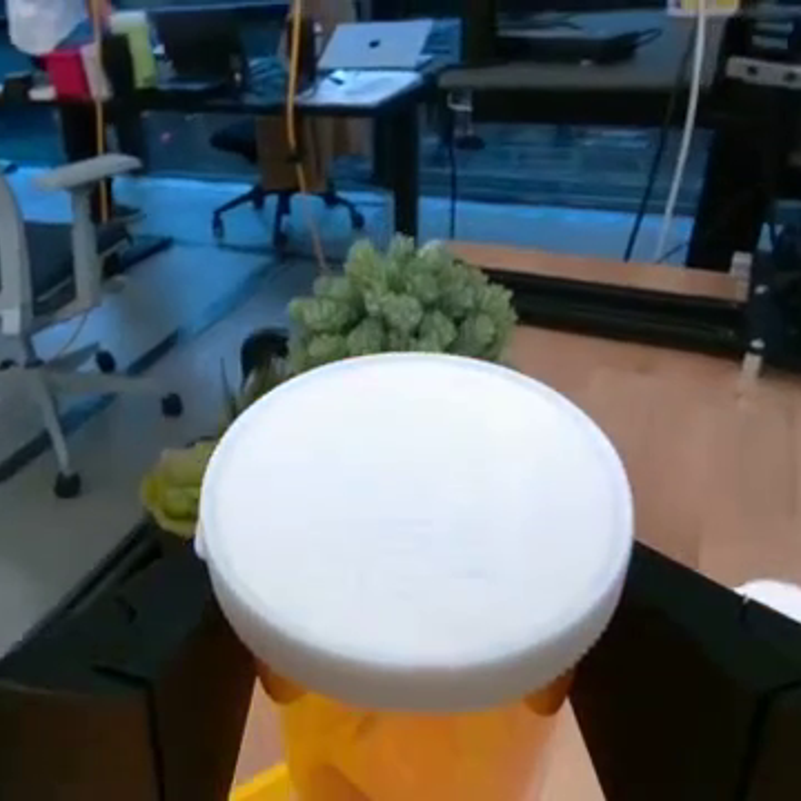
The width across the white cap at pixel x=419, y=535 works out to 1.6 inches.
